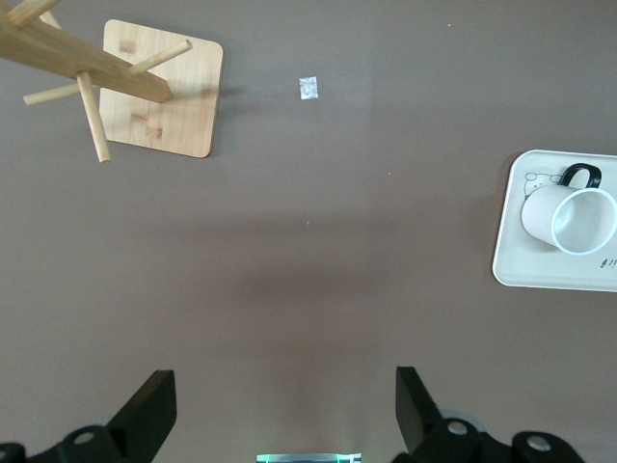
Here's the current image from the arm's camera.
What is the direct line distance between pixel [413, 208] and pixel [561, 94]? I need it in m.
Answer: 0.273
Please tell me whether pixel [125, 434] or pixel [50, 388] is farther from the camera.
Answer: pixel [50, 388]
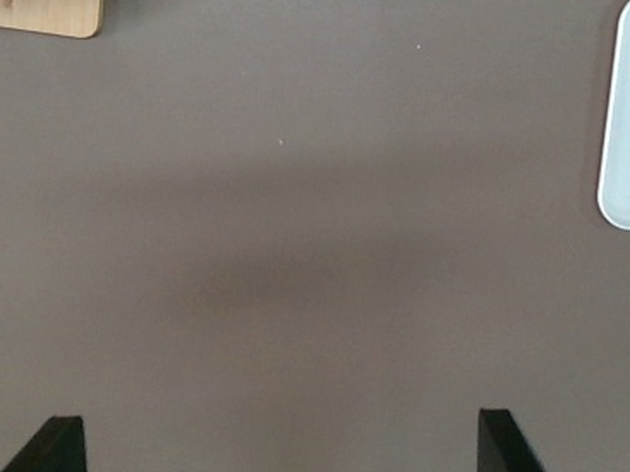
What is the direct line distance between pixel [287, 423] and pixel [357, 205]? I need it in m.
Answer: 0.231
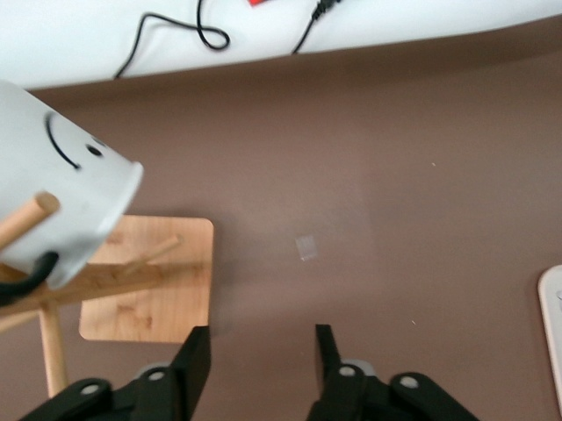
What is the direct line distance between pixel [289, 118] and pixel [506, 35]? I need it in m.
Answer: 0.358
